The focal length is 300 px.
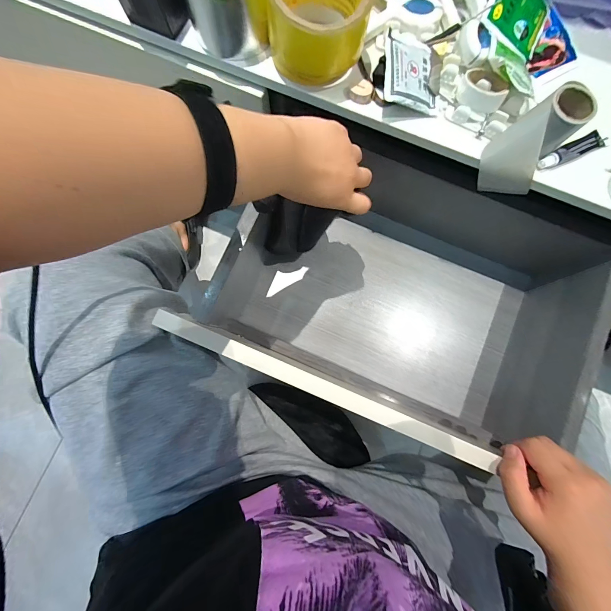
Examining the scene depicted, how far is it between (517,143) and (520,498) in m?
0.335

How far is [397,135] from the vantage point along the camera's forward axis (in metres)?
0.326

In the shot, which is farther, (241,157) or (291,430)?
(291,430)

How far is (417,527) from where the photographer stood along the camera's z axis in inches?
14.13

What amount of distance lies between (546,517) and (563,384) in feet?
0.576

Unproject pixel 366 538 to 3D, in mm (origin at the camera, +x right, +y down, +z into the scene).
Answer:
(42, 162, 206)

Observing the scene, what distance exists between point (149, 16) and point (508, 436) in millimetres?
658

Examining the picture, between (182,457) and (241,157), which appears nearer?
(241,157)

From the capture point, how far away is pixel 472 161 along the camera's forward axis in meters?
0.319

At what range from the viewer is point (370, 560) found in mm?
175

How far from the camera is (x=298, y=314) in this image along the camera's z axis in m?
0.494

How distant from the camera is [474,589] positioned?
13.08 inches

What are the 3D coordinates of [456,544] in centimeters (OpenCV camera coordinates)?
(18.2, 28.7, 35.6)

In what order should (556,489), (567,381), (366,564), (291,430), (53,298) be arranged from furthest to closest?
1. (291,430)
2. (567,381)
3. (53,298)
4. (556,489)
5. (366,564)

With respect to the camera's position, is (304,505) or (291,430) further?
(291,430)

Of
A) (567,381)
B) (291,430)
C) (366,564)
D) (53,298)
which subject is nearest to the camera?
(366,564)

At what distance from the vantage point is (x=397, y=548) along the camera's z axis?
219 millimetres

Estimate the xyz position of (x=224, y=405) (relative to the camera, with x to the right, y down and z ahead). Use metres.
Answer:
(-0.102, 0.127, 0.376)

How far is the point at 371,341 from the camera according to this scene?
1.602ft

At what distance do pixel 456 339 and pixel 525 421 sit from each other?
0.466ft

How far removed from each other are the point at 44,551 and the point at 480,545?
33.70 inches

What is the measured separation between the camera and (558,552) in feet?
0.817

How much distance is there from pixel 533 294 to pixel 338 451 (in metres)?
0.408
